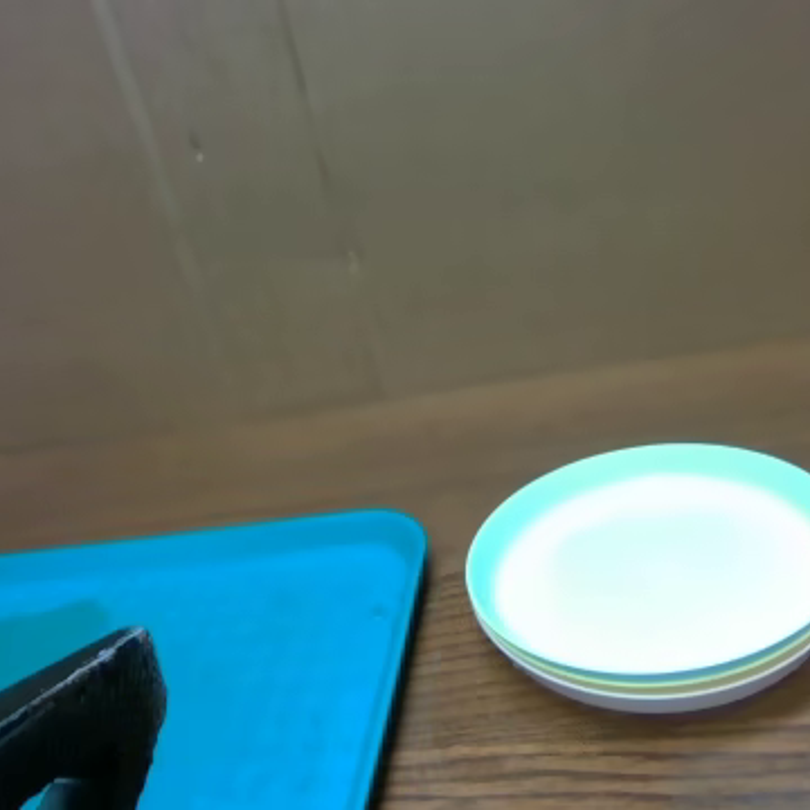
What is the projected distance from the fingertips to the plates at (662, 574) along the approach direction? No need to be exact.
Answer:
0.22 m
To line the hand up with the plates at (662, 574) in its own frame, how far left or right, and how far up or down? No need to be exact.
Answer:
Right 0.08 m / down 0.16 m
